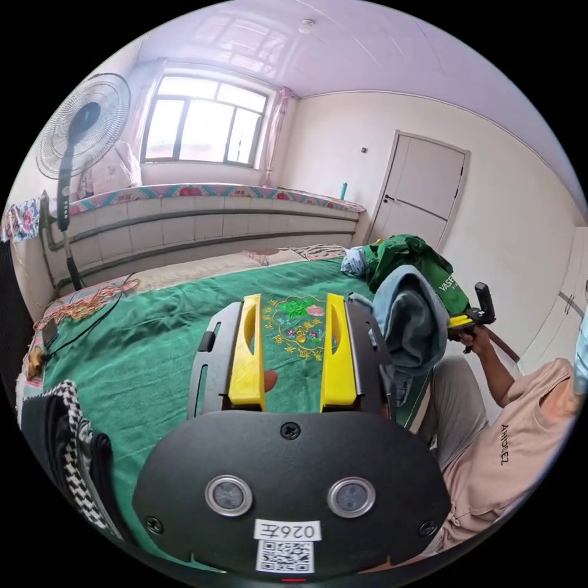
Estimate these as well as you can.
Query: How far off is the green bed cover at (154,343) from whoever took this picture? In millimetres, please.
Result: 485 millimetres
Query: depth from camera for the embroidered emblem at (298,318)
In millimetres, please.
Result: 765 millimetres
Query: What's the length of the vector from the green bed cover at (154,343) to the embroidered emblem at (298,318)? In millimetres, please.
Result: 598 millimetres
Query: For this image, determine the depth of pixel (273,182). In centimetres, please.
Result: 436.7 centimetres
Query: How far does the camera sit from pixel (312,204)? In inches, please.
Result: 91.4 inches
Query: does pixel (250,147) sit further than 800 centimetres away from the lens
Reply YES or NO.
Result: NO
